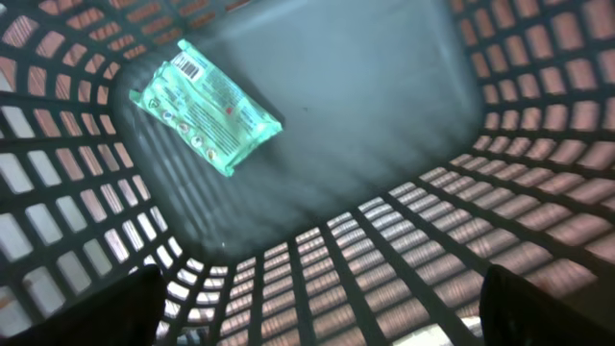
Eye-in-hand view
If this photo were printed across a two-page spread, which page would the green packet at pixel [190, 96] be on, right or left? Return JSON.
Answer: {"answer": "left"}
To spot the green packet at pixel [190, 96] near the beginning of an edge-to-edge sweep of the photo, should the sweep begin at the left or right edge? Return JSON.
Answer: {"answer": "left"}
